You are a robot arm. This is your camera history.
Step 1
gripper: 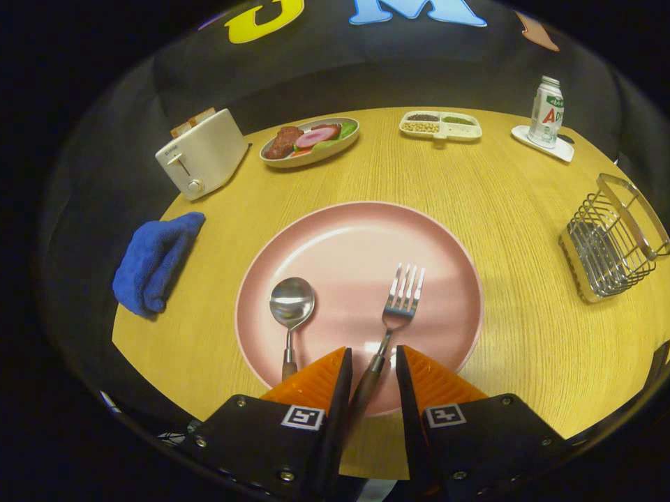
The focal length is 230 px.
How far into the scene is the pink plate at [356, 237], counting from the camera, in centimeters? 22.7 cm or so.
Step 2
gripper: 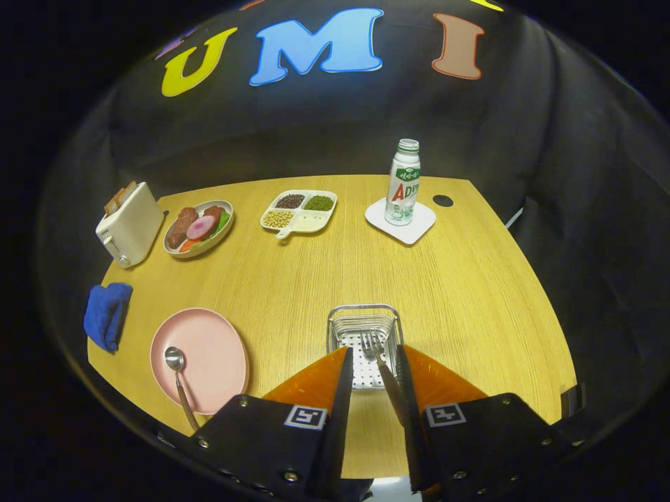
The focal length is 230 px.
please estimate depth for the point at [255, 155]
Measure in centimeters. 56.7 cm, roughly.
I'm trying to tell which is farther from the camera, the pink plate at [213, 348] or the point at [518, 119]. The point at [518, 119] is the farther one.
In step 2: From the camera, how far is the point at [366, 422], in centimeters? Around 19.6 cm.
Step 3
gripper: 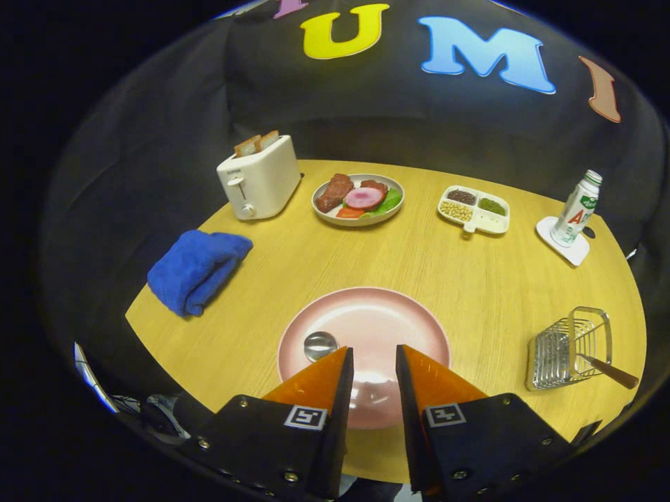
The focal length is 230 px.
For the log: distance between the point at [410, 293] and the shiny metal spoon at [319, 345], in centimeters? I get 14.9 cm.
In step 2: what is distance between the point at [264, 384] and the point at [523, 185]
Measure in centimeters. Around 82.4 cm.
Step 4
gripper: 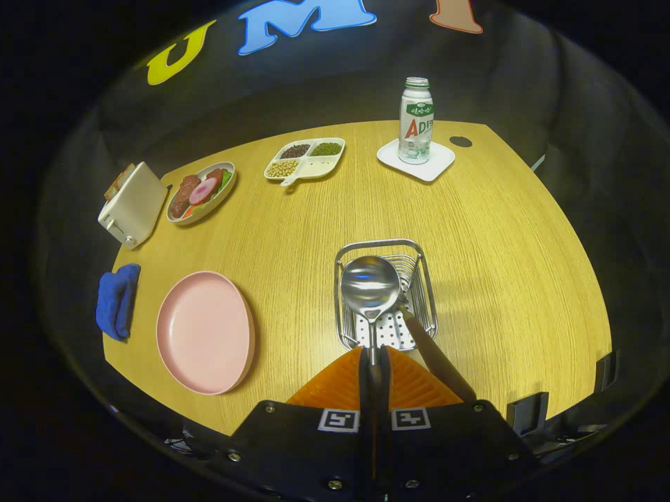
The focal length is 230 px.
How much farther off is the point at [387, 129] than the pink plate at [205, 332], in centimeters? I'd say 21.4 cm.
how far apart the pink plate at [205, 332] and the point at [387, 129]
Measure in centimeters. roughly 62.4 cm
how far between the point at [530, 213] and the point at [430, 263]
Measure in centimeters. I get 23.7 cm.
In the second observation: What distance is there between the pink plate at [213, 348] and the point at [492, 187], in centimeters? They're about 80.9 cm apart.
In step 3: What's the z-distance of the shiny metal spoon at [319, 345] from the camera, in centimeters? 25.1 cm.
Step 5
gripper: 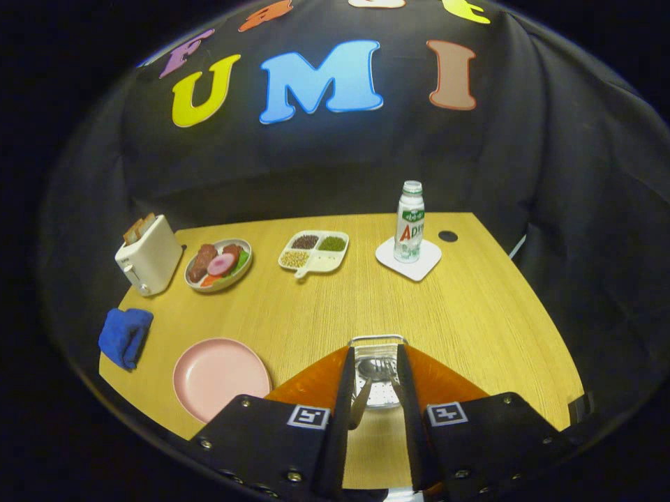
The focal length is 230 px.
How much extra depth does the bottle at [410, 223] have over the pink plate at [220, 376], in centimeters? Something like 13.3 cm.
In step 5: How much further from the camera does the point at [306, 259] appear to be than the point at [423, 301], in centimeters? Approximately 11.9 cm.
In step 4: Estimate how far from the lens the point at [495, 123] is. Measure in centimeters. About 40.1 cm from the camera.
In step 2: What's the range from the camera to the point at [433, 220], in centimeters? It's 44.2 cm away.
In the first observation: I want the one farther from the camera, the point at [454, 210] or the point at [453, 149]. Probably the point at [453, 149].
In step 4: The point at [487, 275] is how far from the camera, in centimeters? I'd estimate 24.4 cm.
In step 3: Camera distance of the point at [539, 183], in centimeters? It's about 39.8 cm away.
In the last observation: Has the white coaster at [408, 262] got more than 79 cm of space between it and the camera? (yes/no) No
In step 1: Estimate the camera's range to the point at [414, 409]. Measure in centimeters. Estimated at 6.4 cm.
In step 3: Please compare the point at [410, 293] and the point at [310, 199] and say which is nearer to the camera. The nearer one is the point at [410, 293].
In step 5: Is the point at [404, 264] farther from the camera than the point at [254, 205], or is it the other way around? The point at [254, 205], I'd say.
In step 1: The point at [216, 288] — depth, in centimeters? Depth: 24.9 cm.
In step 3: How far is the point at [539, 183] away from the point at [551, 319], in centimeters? Looks like 46.5 cm.
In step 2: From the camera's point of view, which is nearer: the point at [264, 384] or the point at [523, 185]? It looks like the point at [264, 384] is nearer.
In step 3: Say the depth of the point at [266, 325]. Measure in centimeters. Somewhere near 29.6 cm.
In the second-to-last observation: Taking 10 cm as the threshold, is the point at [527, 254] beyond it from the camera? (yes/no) Yes
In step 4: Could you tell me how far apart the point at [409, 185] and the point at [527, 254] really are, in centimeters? 23.9 cm or so.
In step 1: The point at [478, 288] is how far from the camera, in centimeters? Its depth is about 14.3 cm.
